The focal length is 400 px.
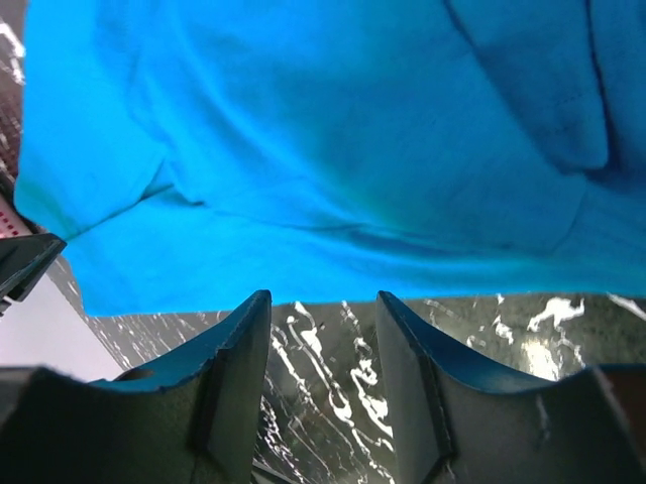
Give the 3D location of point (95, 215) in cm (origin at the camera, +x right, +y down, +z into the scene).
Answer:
(-21.1, -2.8, 35.7)

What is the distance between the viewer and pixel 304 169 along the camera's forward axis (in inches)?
6.57

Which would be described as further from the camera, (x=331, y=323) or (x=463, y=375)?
(x=331, y=323)

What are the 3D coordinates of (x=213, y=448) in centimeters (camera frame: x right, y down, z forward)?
(-2.1, 3.8, 7.3)

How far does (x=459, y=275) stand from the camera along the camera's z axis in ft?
0.51

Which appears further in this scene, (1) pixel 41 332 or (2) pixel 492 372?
(1) pixel 41 332

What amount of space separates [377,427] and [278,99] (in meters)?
0.23

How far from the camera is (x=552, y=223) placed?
124 mm

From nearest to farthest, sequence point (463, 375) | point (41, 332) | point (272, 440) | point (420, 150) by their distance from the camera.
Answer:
1. point (463, 375)
2. point (420, 150)
3. point (272, 440)
4. point (41, 332)

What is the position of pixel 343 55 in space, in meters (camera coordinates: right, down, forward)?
(0.006, -0.066, 0.137)

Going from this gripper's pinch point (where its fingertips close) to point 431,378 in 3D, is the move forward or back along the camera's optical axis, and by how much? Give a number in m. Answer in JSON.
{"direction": "back", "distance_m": 0.075}

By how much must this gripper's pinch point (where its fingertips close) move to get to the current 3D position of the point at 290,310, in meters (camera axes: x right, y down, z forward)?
(-0.022, 0.022, 0.109)

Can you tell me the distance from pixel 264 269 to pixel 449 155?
0.442ft

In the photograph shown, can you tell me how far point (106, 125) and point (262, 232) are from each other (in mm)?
141

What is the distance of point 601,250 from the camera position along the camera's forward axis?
0.12m

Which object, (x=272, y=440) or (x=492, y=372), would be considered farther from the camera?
(x=272, y=440)

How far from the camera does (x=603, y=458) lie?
0.110 feet

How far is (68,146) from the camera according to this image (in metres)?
0.32

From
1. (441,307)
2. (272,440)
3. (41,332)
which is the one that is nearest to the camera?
(441,307)

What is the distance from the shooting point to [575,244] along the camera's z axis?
4.84 inches

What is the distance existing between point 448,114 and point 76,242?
432 millimetres

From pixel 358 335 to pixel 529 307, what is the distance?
10.2 cm

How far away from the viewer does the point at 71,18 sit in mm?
220

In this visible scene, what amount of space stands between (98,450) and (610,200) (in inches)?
5.18

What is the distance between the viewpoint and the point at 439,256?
155 mm

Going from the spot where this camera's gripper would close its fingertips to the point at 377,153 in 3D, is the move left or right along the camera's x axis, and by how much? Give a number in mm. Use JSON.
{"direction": "right", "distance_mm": 20}

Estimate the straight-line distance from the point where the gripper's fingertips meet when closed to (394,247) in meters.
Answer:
0.04
